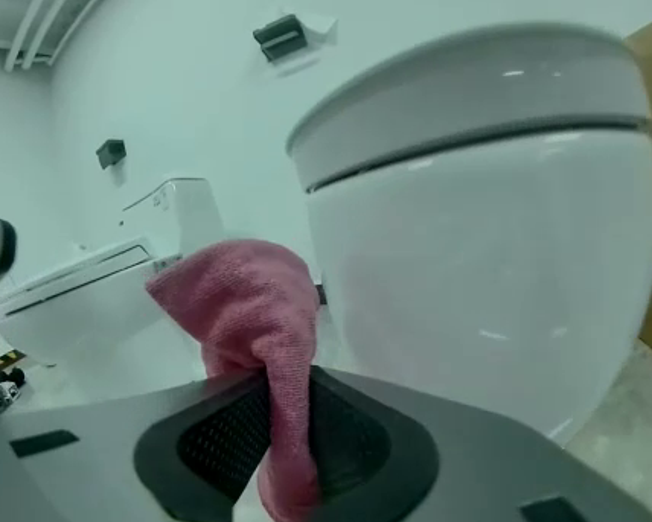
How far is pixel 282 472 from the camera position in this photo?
9.1 cm

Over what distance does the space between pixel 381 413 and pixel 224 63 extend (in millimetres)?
1163

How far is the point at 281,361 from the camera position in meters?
0.092

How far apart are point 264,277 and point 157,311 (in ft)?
2.025

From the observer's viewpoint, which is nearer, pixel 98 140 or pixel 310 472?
pixel 310 472

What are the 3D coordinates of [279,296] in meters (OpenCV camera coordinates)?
(-0.020, 0.015, 0.099)

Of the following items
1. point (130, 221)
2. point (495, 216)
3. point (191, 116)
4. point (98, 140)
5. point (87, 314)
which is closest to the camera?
point (495, 216)

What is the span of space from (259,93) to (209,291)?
3.095ft

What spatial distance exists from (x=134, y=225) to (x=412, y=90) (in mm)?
922

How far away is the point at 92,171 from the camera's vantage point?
101.1cm

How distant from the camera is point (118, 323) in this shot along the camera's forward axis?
41.3 centimetres

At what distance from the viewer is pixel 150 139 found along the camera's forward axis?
87.8 centimetres

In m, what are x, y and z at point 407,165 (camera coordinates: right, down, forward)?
(0.036, -0.041, 0.095)

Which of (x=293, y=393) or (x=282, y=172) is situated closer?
(x=293, y=393)

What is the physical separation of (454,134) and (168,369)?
769mm

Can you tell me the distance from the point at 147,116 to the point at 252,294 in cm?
136.1

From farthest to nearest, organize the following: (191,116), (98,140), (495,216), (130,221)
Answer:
(98,140)
(191,116)
(130,221)
(495,216)

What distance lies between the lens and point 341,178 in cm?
12.9

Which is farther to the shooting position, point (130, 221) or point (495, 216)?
point (130, 221)

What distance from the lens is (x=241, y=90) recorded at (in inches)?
29.53

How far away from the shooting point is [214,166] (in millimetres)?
865

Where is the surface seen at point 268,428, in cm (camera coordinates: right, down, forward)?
(-2.5, 7.8, 9.1)

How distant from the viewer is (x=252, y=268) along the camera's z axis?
0.099m
